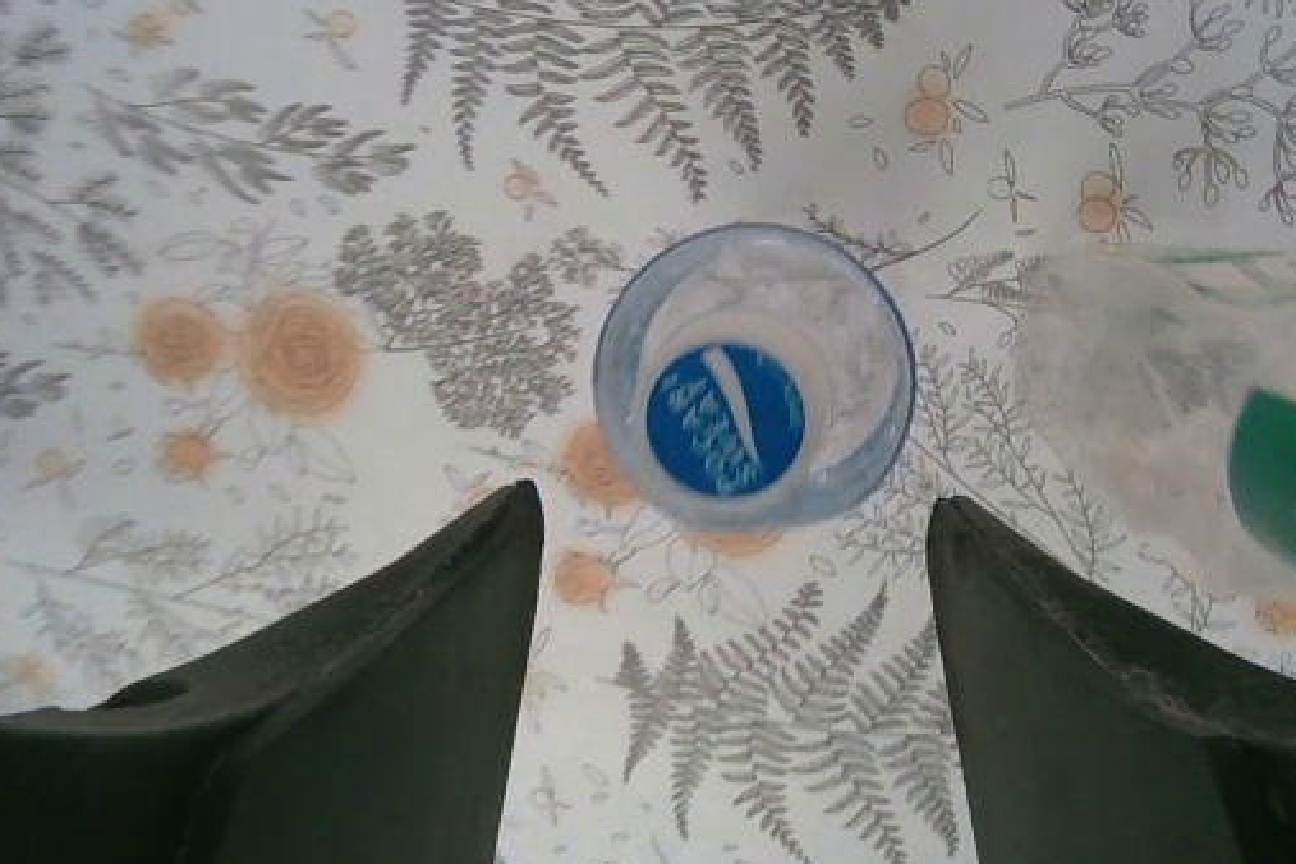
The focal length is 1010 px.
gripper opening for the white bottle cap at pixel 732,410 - 3.0 cm
